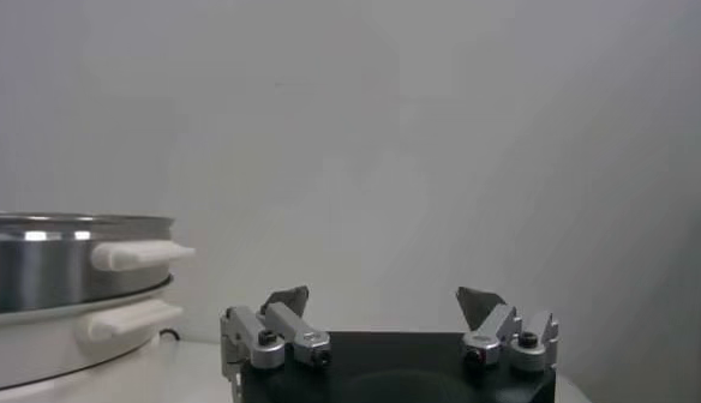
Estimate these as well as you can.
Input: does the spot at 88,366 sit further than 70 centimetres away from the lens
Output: no
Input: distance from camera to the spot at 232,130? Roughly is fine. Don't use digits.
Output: seventy-one centimetres
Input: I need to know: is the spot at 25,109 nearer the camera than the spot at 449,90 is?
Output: no
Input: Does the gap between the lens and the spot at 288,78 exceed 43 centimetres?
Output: yes
